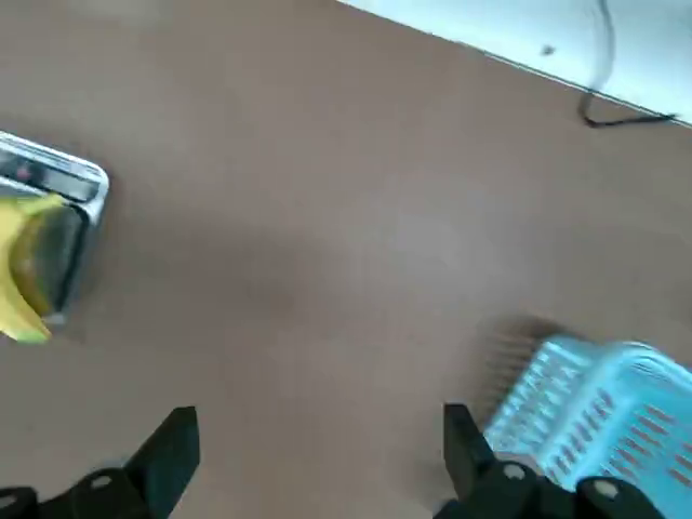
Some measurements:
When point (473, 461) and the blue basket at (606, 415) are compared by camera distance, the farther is the blue basket at (606, 415).
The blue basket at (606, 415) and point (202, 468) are 54 centimeters apart.
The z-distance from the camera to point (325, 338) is 53 centimeters.
